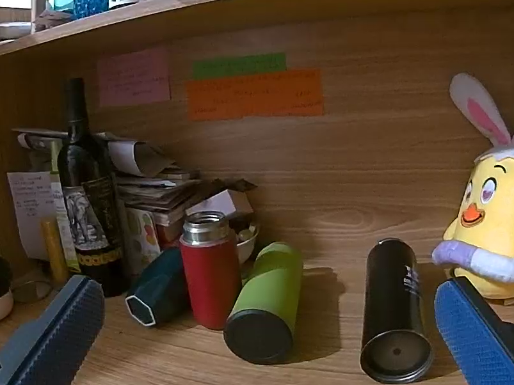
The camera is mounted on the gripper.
If the robot picked up the dark green cup @ (159, 295), it would carry it to the black cup @ (393, 309) by moving it to the right in the frame.
In the photo, the red cup @ (209, 271) appears, relative to the black cup @ (393, 309), more to the left.
The black cup @ (393, 309), compared to the light green cup @ (264, 302), appears on the right side in the image.
